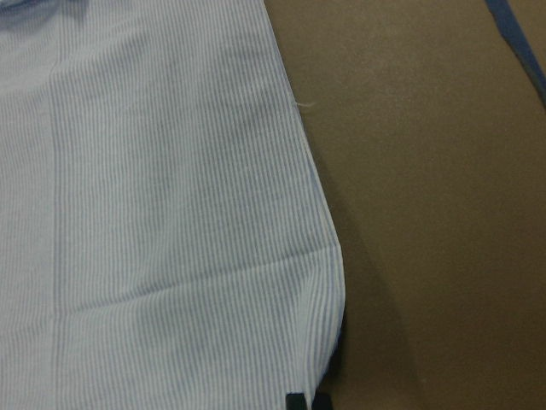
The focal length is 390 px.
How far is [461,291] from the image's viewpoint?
0.171 m

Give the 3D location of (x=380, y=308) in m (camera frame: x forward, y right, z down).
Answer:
(0.177, 0.048, 0.047)

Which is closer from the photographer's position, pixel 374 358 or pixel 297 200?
pixel 374 358

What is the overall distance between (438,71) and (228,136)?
11.7cm

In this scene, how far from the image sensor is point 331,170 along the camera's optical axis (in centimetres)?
20.3

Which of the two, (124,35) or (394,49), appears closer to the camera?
(394,49)

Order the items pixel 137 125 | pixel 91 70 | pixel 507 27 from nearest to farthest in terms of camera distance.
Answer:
1. pixel 507 27
2. pixel 137 125
3. pixel 91 70

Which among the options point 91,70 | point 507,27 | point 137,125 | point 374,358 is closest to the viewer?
point 374,358

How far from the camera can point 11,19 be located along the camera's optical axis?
0.307 metres

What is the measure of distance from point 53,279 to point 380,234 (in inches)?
7.24

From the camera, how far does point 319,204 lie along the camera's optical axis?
0.199 metres

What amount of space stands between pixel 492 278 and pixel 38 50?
1.063 feet

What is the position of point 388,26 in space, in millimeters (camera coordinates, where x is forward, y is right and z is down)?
(220, 64, -99)

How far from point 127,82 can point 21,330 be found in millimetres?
161

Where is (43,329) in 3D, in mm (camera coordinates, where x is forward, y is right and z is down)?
(219, -129, 70)

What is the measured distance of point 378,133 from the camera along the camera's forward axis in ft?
0.665

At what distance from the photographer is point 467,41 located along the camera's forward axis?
205mm

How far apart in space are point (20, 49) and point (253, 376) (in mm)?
288

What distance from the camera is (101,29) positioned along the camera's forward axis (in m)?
0.277

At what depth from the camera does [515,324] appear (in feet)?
0.532

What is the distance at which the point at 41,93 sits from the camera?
272mm

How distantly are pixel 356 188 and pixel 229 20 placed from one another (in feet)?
0.456
